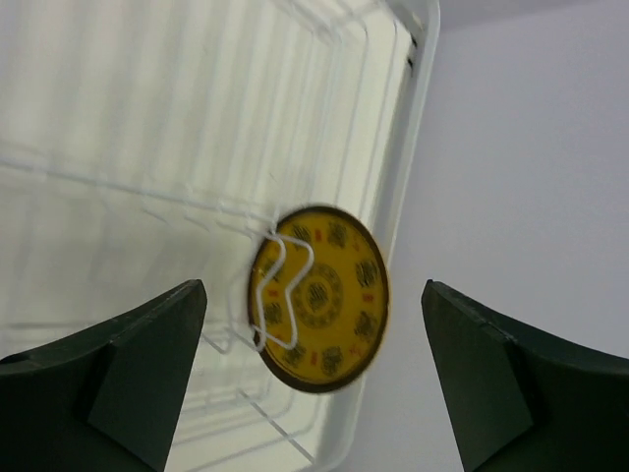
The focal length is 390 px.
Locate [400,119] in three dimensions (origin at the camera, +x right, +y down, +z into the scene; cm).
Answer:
(12.8, -16.4, 55.2)

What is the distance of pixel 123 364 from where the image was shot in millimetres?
88

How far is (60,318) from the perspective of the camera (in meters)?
0.255

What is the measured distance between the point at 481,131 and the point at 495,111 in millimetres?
29

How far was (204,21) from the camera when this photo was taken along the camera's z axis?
0.970 ft

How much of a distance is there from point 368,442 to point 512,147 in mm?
425

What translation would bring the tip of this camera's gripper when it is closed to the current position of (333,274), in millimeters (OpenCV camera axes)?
(18, 12, 170)

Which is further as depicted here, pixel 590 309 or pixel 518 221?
pixel 518 221

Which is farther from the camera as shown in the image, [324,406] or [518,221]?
[324,406]

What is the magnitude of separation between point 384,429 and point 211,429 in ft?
0.836

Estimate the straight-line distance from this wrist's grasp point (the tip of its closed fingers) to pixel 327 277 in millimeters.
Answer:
174

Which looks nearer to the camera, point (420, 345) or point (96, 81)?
point (96, 81)

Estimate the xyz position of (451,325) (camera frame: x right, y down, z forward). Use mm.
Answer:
(43, 28, 117)

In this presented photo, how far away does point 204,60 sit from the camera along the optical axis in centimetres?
30.1

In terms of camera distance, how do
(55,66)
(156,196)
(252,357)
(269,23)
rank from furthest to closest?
(252,357), (269,23), (156,196), (55,66)

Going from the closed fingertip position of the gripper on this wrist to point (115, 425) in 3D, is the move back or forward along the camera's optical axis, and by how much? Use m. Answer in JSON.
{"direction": "back", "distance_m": 0.064}

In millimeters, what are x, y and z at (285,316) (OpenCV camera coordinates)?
(-22, 71, 337)

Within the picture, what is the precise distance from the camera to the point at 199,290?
14.6 centimetres

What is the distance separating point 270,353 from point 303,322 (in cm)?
3.9

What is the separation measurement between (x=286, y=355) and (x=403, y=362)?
0.244 meters

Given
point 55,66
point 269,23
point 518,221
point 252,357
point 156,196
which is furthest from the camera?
point 518,221

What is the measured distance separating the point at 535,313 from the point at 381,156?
10.07 inches

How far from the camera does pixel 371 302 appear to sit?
0.962 feet

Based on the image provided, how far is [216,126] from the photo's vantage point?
318 millimetres

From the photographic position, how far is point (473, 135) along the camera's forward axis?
19.53 inches

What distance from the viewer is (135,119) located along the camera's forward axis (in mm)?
270

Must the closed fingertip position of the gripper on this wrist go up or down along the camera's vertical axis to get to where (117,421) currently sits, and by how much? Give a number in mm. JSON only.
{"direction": "down", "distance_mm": 21}
